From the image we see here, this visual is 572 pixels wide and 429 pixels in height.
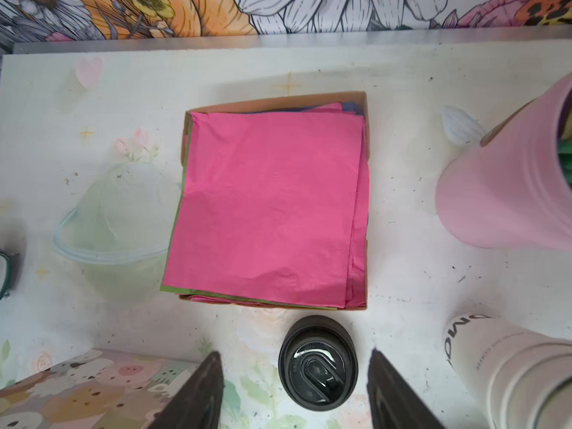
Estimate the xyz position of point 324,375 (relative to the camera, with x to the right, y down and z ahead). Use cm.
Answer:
(4.2, 16.2, 25.2)

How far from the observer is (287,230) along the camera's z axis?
27.1 centimetres

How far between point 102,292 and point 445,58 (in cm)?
55.6

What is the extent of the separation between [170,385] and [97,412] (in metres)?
0.07

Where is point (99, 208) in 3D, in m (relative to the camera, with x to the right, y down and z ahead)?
(-0.287, -0.007, 0.382)

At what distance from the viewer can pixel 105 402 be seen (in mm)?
240

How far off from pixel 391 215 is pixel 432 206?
0.154 feet

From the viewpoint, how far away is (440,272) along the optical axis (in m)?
0.27

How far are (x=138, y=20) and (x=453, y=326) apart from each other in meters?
0.56

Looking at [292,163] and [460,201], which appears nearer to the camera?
[460,201]

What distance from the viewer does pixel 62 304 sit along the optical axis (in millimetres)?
379

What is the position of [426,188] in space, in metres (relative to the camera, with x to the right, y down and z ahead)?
(0.168, -0.028, 0.281)

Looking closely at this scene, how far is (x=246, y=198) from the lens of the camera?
0.923ft

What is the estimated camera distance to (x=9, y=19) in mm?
405

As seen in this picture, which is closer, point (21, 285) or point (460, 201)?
point (460, 201)

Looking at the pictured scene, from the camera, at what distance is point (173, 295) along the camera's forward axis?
34.0cm

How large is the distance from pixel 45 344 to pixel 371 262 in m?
0.50

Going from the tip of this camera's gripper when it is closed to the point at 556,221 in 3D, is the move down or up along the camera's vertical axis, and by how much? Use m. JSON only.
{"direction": "up", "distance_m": 0.051}

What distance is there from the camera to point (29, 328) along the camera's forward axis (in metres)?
0.39

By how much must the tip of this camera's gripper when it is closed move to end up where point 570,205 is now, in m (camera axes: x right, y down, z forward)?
(0.142, -0.059, 0.025)

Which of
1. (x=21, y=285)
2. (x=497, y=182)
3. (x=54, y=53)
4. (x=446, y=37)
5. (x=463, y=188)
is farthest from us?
(x=54, y=53)

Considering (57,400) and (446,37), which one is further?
(446,37)

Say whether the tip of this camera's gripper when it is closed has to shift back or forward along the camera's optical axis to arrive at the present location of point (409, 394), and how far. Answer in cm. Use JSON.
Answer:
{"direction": "back", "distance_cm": 2.8}

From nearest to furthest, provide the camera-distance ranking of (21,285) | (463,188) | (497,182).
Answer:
(497,182) < (463,188) < (21,285)

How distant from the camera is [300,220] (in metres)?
0.27

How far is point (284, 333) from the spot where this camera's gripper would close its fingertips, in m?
0.23

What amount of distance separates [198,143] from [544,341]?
0.35 metres
